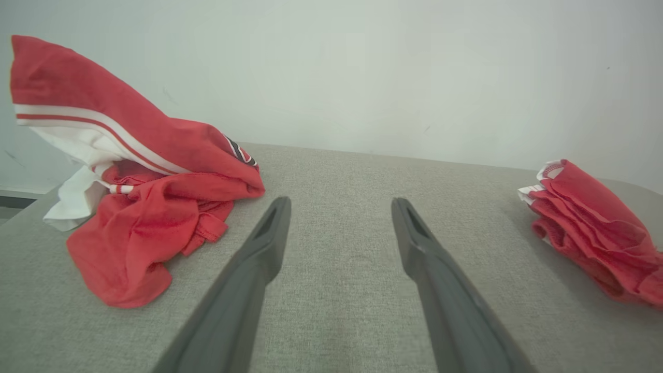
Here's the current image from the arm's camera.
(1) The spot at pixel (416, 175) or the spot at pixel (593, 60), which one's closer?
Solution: spot at pixel (416, 175)
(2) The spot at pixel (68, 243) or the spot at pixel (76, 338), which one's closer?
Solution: spot at pixel (76, 338)
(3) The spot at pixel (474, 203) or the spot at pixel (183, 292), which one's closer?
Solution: spot at pixel (183, 292)
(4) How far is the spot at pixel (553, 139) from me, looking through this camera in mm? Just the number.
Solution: 607
